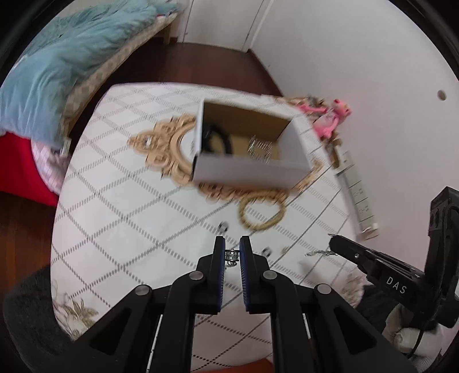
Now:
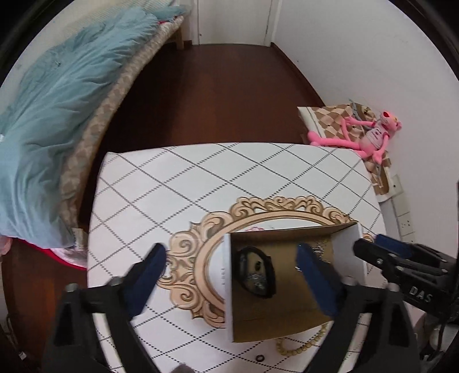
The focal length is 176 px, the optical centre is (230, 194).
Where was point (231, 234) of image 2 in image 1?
[204, 103]
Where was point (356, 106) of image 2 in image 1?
[313, 99]
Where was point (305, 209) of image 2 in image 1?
hidden
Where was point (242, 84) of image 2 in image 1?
[216, 79]
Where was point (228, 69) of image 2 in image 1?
[206, 66]
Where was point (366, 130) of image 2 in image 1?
[319, 116]
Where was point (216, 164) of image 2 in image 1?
[194, 94]
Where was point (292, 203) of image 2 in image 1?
hidden
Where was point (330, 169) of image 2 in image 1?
[277, 111]
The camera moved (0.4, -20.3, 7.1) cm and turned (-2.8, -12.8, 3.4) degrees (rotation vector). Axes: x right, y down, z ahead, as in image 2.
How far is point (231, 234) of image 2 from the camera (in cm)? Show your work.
Same point in image 1: (204, 103)
Lens distortion: too large to triangulate
Depth by eye ≈ 18.0 cm
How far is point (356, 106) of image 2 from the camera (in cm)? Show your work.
Same point in image 1: (313, 99)
Lens distortion: too large to triangulate
Depth by eye ≈ 63.7 cm
